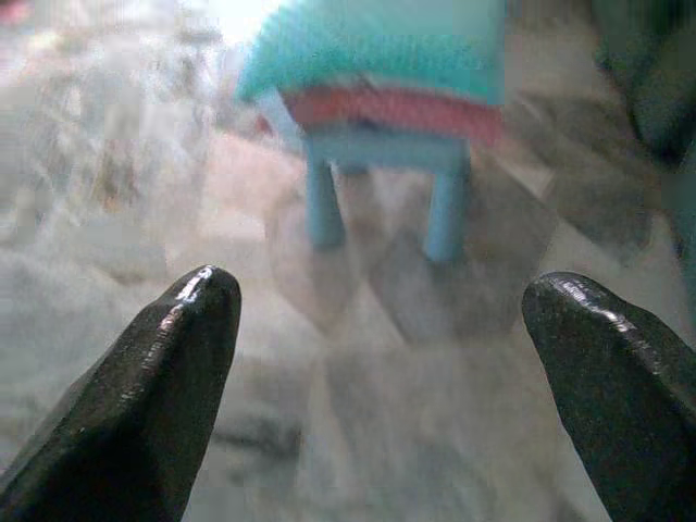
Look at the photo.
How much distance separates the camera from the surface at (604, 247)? 94.4cm
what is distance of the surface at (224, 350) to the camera 9.0cm
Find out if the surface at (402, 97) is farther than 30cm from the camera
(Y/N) Y
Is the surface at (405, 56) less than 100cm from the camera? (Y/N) Y
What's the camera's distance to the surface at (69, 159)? 129.1cm
